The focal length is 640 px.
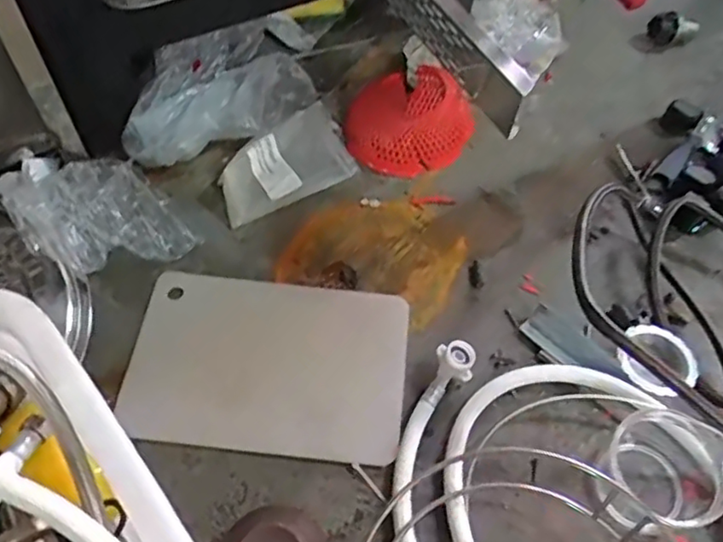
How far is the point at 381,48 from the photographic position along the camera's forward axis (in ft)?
3.207

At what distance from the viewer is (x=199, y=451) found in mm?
647

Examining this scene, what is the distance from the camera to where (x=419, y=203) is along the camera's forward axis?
0.832 meters

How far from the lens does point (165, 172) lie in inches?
32.92

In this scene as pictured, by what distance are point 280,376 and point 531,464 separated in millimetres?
278

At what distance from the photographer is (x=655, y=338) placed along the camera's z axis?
723 millimetres

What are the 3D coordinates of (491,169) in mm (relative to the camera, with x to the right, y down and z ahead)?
(180, -141, 884)

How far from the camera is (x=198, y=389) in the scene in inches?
27.24

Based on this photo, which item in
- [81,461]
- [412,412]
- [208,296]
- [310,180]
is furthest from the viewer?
[310,180]

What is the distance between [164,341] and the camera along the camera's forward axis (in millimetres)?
712

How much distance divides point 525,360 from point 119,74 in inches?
23.84

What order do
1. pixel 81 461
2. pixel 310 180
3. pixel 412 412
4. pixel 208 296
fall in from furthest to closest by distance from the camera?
pixel 310 180 > pixel 208 296 > pixel 412 412 > pixel 81 461

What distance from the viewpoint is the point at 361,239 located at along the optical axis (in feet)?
2.636

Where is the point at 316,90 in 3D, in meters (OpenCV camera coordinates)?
(-0.065, -0.261, 0.923)

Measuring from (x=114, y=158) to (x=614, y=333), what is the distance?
641 millimetres

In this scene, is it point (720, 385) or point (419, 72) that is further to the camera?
point (419, 72)

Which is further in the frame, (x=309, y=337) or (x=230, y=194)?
(x=230, y=194)

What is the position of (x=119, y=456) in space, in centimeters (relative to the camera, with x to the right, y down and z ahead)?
(-17.1, 13.1, 45.0)

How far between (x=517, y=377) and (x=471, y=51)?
0.346 m

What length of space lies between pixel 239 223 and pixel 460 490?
1.351 feet

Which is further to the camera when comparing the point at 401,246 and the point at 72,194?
the point at 401,246

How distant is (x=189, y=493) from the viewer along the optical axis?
0.624 metres

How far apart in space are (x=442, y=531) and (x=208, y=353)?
309 mm
